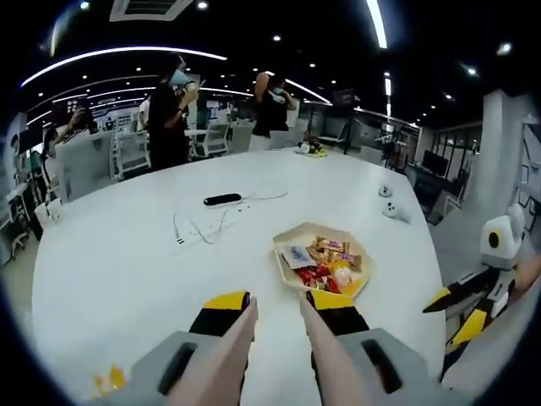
Prompt: Distance between the spot at pixel (362, 280) and the spot at pixel (227, 127) please
(Unit: m) Format: JSON
Response: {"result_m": 3.147}

Prompt: Could you figure out which of the spot at pixel (231, 234) and the spot at pixel (289, 289) is farther away? Format: JSON
Response: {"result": "spot at pixel (231, 234)"}

Prompt: If I'm looking through this camera, how far away is the spot at pixel (361, 222), in m? Format: JSON
Response: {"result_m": 0.518}

